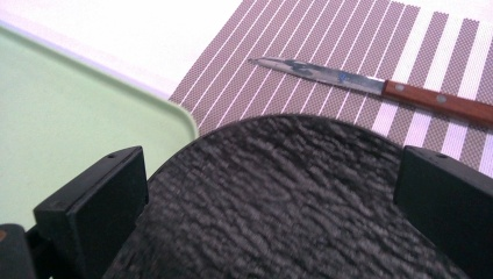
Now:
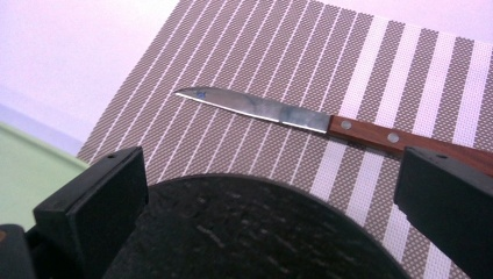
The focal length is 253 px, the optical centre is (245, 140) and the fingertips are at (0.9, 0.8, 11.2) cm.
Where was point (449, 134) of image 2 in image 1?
[490, 97]
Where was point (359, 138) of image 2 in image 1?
[411, 99]
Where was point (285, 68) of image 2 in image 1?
[342, 45]
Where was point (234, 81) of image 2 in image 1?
[299, 54]
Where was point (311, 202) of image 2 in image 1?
[374, 139]
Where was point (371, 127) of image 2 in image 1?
[421, 90]
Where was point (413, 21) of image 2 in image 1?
[456, 12]
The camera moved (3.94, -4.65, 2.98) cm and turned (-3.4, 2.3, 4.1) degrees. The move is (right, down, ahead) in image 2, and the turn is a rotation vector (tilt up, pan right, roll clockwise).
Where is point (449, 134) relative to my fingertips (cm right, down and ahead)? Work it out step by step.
Match in image 1: (490, 97)
Lens distortion: small
Without the rotation = (490, 97) rotated by (3.4, -2.3, -4.1) degrees = (470, 67)
Shift in y = 67 - 134 = -67 px
Pixels from centre = 67 - 140 = -73 px
Depth = (focal length * move down - pixels from centre * move ahead) / shift = (253 * (-4.65) - (-73) * 2.98) / (-67) = (-1176.45 - (-217.54)) / (-67) = -958.91 / (-67) = 14.3 cm
Right of the camera = (x - centre x) * depth / focal length = (449 - 245) * 14.3 / 253 = 11.5 cm
Down from the camera = (y - centre y) * depth / focal length = (134 - 140) * 14.3 / 253 = -0.3 cm
Offset = (right, down, depth) - fingertips = (11.5, -0.3, 14.3) - (0.9, 0.8, 11.2) = (10.6, -1.1, 3.1) cm
Between the fingers? no
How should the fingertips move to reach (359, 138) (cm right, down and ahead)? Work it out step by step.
Match in image 1: (411, 99)
Lens distortion: small
Without the rotation = (411, 99) rotated by (3.4, -2.3, -4.1) degrees = (395, 73)
Shift in y = 73 - 138 = -65 px
Pixels from centre = 73 - 140 = -67 px
Depth = (focal length * move down - pixels from centre * move ahead) / shift = (253 * (-4.65) - (-67) * 2.98) / (-65) = (-1176.45 - (-199.66)) / (-65) = -976.79 / (-65) = 15.0 cm
Right of the camera = (x - centre x) * depth / focal length = (359 - 245) * 15.0 / 253 = 6.8 cm
Down from the camera = (y - centre y) * depth / focal length = (138 - 140) * 15.0 / 253 = -0.1 cm
Offset = (right, down, depth) - fingertips = (6.8, -0.1, 15.0) - (0.9, 0.8, 11.2) = (5.9, -0.9, 3.8) cm
Between the fingers? no
